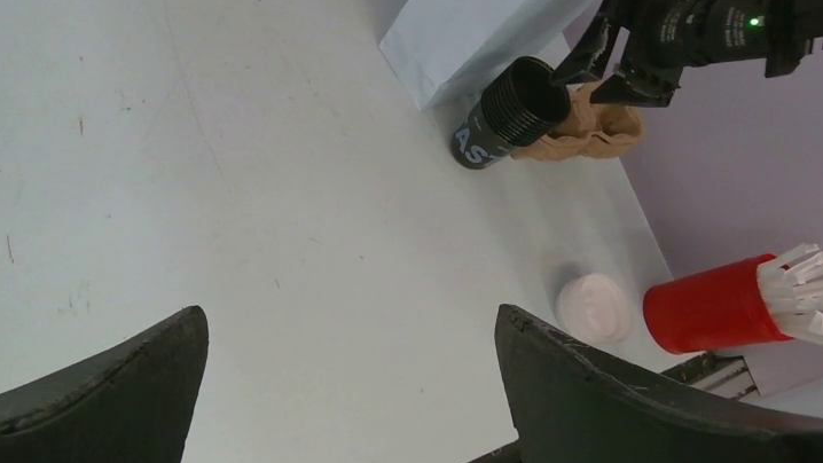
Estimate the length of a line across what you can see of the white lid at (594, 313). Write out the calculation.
Actual size ≈ 9.4 cm
Edge pixels: (577, 279), (609, 342)
Size in pixels = √((609 − 577)² + (342 − 279)²) = 71 px
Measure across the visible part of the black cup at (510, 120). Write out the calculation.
Actual size ≈ 8.3 cm
Edge pixels: (484, 91), (530, 143)
Size in pixels = √((530 − 484)² + (143 − 91)²) = 69 px
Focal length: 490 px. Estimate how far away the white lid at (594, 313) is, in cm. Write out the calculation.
Distance = focal length × actual size / size in pixels = 490 × 9.4 / 71 = 64.9 cm
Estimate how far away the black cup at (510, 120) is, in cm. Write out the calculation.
Distance = focal length × actual size / size in pixels = 490 × 8.3 / 69 = 58.9 cm
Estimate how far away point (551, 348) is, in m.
0.106
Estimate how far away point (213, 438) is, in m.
0.443
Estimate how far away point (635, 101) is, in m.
0.517
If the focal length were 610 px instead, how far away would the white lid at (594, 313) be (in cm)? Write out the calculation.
Distance = focal length × actual size / size in pixels = 610 × 9.4 / 71 = 80.8 cm
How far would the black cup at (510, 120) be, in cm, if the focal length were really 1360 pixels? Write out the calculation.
Distance = focal length × actual size / size in pixels = 1360 × 8.3 / 69 = 163.6 cm
